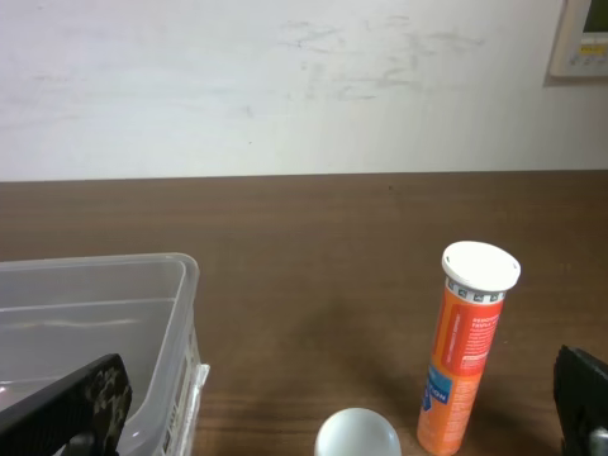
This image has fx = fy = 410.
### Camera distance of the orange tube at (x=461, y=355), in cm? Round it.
I'd say 20 cm.

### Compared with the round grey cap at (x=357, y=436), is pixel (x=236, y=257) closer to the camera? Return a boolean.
false

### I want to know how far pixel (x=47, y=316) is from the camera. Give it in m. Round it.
Somewhere near 0.28 m.

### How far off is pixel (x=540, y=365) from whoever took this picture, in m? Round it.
0.30 m or so.

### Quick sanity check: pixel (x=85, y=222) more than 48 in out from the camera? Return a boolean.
false

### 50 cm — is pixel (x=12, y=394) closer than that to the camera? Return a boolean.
true

